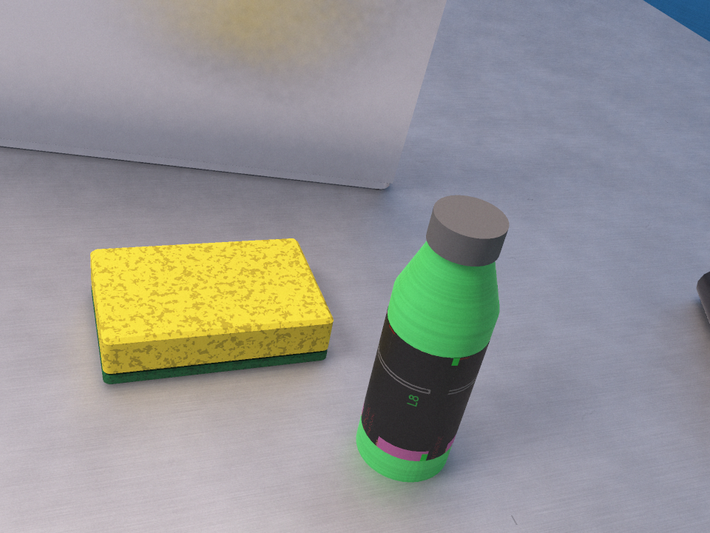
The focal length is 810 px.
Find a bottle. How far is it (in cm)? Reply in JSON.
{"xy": [433, 341], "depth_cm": 32.0}
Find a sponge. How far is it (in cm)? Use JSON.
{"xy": [205, 309], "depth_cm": 39.9}
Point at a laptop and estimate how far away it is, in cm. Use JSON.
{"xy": [219, 83], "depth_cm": 50.2}
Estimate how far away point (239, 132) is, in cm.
53.3
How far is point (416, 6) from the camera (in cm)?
46.4
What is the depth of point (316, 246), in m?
0.51
